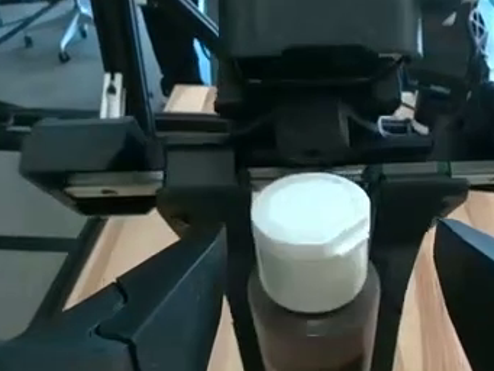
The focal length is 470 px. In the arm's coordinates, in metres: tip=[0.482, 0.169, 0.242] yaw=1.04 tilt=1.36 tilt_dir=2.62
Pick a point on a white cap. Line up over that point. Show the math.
White cap: pixel (310, 239)
Where the gripper would land: (344, 242)
Gap right in the picture ≈ -0.007 m
Gap up in the picture ≈ -0.008 m
Picture right, in the arm's axes = (cos(yaw), sin(yaw)) = (cos(1.04), sin(1.04)) = (0.506, 0.862)
Picture up, in the arm's axes = (-sin(yaw), cos(yaw)) = (-0.862, 0.506)
Move = gap right × picture right + gap up × picture up = -0.007 × (0.506, 0.862) + (-0.008) × (-0.862, 0.506) = (0.003, -0.010) m
New position = tip + move = (0.482, 0.169) + (0.003, -0.010) = (0.485, 0.159) m
Length of the move = √(0.003² + (-0.010)²) = 0.010 m
Lined up already (within 0.02 m)? 0.010 < 0.02, so yes
